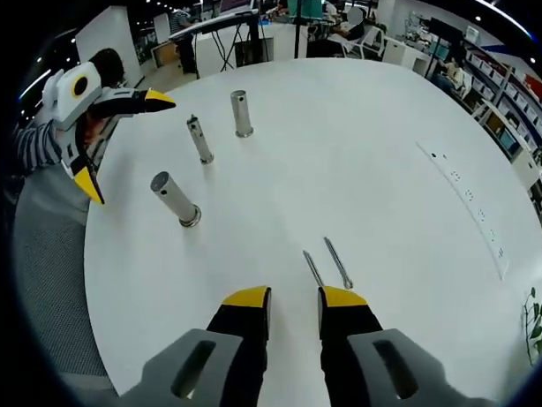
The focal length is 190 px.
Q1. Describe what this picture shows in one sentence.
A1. A wide-angle view shows a gripper over a white table with metal cylinders, thin metal pins and a power strip on it, while another gripper is held at the left and people sit in the busy room behind.

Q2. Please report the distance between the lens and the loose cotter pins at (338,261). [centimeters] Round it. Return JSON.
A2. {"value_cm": 15}

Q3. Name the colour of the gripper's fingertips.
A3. Yellow

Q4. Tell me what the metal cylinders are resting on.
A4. The metal cylinders are on the white table.

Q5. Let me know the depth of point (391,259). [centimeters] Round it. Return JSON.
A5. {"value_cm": 15}

